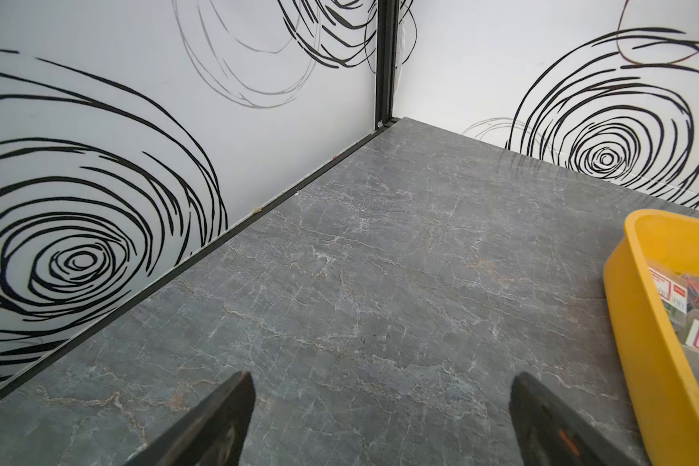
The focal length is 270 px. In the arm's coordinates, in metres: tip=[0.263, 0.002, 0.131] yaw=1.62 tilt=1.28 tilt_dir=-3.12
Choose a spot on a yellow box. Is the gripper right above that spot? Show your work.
Yellow box: pixel (663, 414)
Going straight down, the gripper lands at: (366, 452)
Gap right in the picture ≈ 0.192 m
Gap up in the picture ≈ 0.013 m
Picture right, in the arm's axes = (cos(yaw), sin(yaw)) = (cos(1.62), sin(1.62)) = (-0.049, 0.999)
Picture up, in the arm's axes = (-sin(yaw), cos(yaw)) = (-0.999, -0.049)
Move = gap right × picture right + gap up × picture up = 0.192 × (-0.049, 0.999) + 0.013 × (-0.999, -0.049) = (-0.022, 0.191) m
New position = tip + move = (0.263, 0.002) + (-0.022, 0.191) = (0.241, 0.193) m
Length of the move = √((-0.022)² + 0.191²) = 0.192 m
Lined up (within 0.02 m)? 0.192 ≥ 0.02, so no
